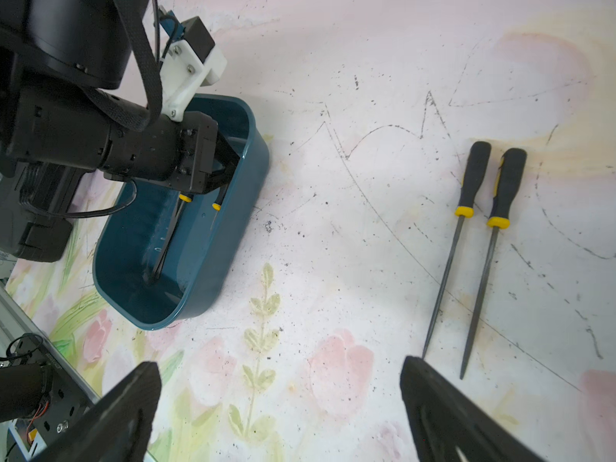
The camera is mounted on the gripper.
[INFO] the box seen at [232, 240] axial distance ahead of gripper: 19 centimeters.
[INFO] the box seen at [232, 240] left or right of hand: Left.
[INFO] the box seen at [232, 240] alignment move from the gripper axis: Left 5 centimeters, down 5 centimeters.
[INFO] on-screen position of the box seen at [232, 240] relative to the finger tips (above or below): Above.
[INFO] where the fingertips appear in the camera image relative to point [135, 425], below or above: Above.
